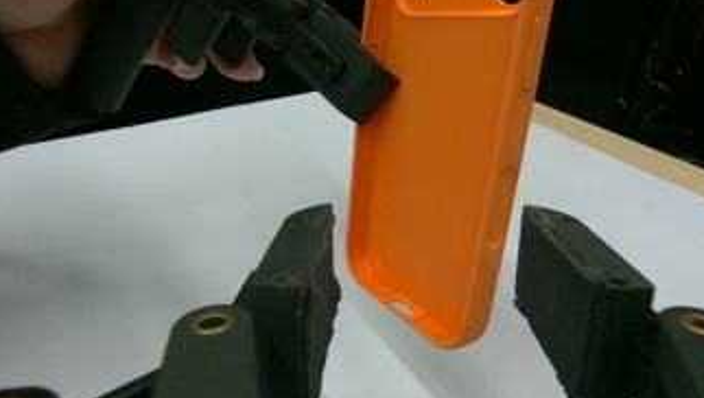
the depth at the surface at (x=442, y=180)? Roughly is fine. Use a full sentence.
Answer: The camera sees the surface at (x=442, y=180) at a depth of 16 centimeters.
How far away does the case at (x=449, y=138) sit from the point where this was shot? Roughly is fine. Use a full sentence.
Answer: The picture puts the case at (x=449, y=138) at a depth of 15 centimeters.
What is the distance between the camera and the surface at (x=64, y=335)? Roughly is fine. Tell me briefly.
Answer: The depth of the surface at (x=64, y=335) is 26 centimeters.
